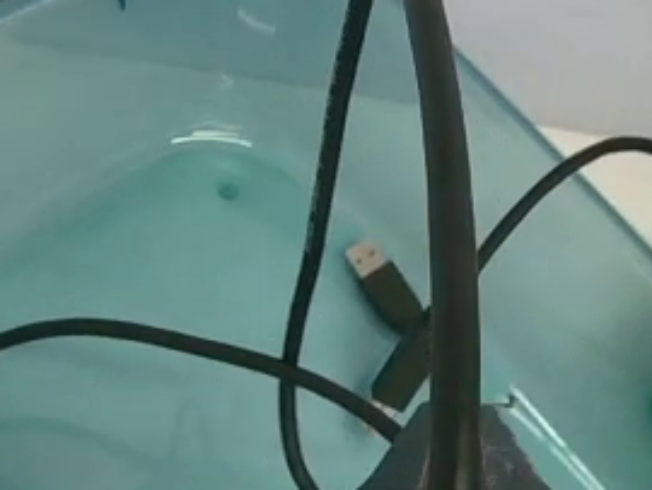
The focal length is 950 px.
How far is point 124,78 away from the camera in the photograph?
0.34 m

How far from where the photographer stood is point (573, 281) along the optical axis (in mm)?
338

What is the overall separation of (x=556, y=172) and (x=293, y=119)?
109mm

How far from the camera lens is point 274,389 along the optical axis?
35.2 centimetres

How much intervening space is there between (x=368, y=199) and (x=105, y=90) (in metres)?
0.10

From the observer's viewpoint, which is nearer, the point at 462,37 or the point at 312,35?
the point at 312,35

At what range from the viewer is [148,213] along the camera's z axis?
0.37 meters

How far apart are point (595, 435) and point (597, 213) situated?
3.92 inches

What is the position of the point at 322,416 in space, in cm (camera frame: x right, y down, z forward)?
(-0.1, 6.4, 35.2)

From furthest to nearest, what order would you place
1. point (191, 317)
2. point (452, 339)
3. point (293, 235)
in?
point (293, 235), point (191, 317), point (452, 339)

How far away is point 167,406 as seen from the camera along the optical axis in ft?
1.11

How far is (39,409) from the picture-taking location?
0.33 meters

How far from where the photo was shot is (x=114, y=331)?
13.58 inches

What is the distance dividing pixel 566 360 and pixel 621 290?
0.04 meters

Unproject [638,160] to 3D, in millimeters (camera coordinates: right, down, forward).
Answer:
(152, -42, 450)

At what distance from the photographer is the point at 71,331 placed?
1.120ft

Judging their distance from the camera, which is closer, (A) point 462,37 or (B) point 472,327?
(B) point 472,327

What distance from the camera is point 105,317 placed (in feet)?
1.14

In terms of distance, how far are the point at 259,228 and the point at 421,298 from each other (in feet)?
0.23

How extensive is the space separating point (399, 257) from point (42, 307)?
0.436ft

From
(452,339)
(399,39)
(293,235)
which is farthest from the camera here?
(293,235)

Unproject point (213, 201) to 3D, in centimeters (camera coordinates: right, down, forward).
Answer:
(-4.2, -1.6, 37.7)

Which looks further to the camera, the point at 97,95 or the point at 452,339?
the point at 97,95
